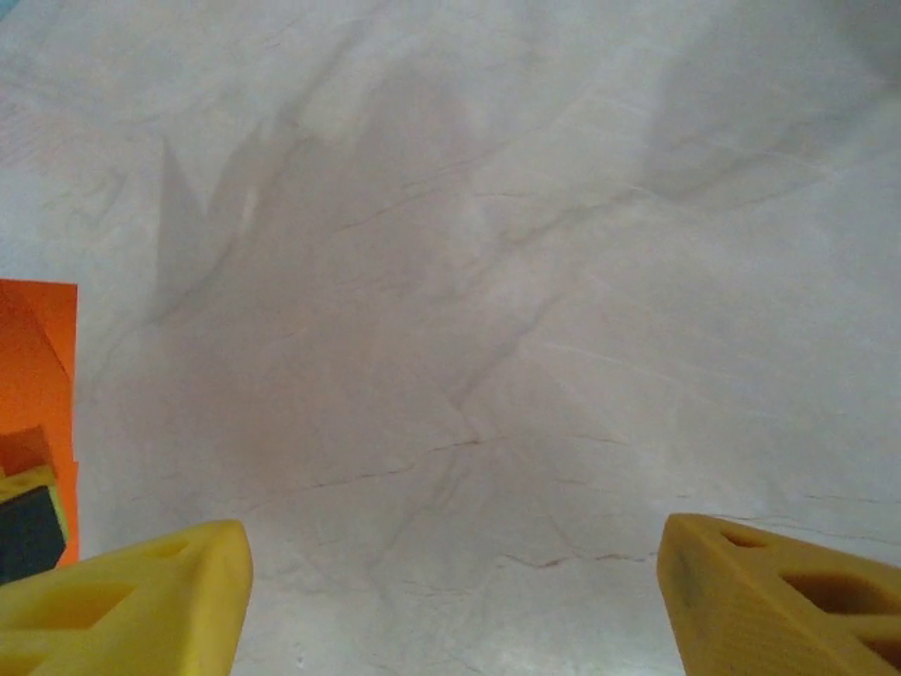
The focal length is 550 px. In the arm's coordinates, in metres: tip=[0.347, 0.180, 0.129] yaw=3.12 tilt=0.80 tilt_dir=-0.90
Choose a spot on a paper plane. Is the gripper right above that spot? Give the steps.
Paper plane: at (35, 373)
Spot straight below the gripper: (638, 475)
Gap right in the picture: about -0.274 m
Gap up in the picture: about 0.044 m
Picture right, in the arm's axes = (cos(yaw), sin(yaw)) = (cos(3.12), sin(3.12)) = (-1.000, 0.022)
Picture up, in the arm's axes = (-sin(yaw), cos(yaw)) = (-0.022, -1.000)
Move = gap right * picture right + gap up * picture up = -0.274 * (-1.000, 0.022) + 0.044 * (-0.022, -1.000) = (0.273, -0.050) m
Target = tip + move = (0.347, 0.180) + (0.273, -0.050) = (0.620, 0.130) m
Length of the move = sqrt(0.273^2 + (-0.050)^2) = 0.278 m
Lined up (within 0.02 m)? 0.278 >= 0.02, so no
